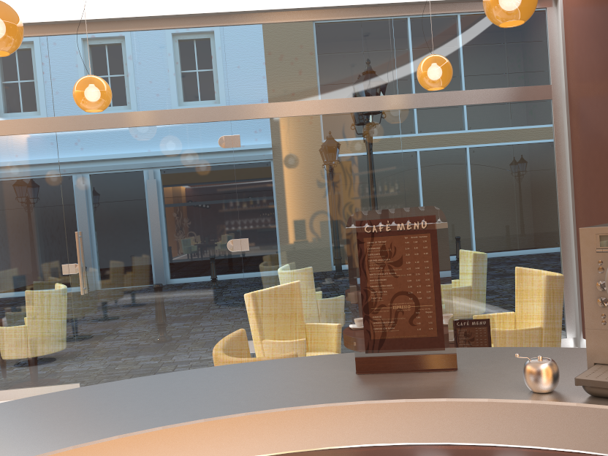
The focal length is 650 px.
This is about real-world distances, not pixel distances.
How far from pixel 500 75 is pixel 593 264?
5407mm

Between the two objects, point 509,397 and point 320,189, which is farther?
point 320,189

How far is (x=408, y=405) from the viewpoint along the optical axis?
4.53ft

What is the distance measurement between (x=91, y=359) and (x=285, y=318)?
2289 mm

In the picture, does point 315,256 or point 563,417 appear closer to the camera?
point 563,417

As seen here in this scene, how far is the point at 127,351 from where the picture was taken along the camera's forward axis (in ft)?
20.6

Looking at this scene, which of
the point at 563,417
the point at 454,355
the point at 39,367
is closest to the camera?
the point at 563,417

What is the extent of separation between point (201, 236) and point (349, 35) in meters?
2.42

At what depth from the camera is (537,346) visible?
421 centimetres

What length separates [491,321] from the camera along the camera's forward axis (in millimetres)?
2870

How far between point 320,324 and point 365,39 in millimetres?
2914

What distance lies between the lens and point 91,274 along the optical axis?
6.26 m

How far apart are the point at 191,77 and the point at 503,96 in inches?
120

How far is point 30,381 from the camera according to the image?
20.5 ft

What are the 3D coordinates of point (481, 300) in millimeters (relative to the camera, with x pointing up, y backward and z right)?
(-727, -6394, 1779)

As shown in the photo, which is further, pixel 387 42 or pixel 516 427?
pixel 387 42

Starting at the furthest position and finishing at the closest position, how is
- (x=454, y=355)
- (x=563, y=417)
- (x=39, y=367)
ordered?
(x=39, y=367) > (x=454, y=355) > (x=563, y=417)

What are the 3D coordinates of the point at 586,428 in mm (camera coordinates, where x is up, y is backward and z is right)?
(-395, -1244, 556)

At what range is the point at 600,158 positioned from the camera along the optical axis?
226 inches

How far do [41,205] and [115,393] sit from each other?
5.04 m

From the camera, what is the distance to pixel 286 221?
6318mm

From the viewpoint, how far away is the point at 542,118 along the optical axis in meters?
6.39

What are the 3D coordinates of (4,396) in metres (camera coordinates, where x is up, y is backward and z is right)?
(-1.60, -6.24, -2.84)
